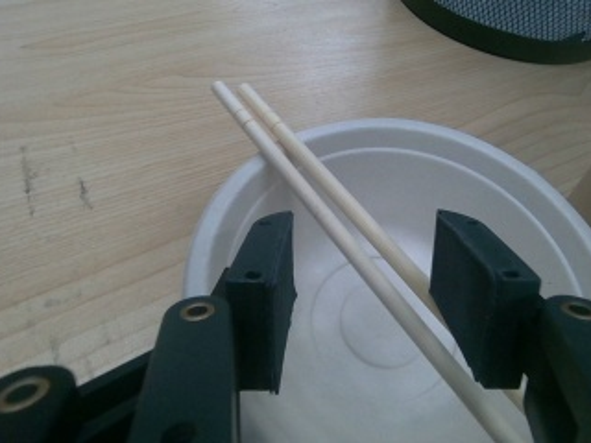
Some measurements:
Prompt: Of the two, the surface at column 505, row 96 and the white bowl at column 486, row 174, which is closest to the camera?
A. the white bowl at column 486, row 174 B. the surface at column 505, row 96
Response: A. the white bowl at column 486, row 174

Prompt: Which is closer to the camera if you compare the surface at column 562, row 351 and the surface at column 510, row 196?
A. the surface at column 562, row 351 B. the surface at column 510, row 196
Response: A. the surface at column 562, row 351

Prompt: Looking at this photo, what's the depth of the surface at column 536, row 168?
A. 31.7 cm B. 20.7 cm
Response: B. 20.7 cm

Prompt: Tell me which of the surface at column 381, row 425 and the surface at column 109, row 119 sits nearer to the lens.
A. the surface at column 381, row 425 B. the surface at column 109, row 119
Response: A. the surface at column 381, row 425

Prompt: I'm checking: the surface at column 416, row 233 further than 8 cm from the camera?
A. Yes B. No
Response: A. Yes

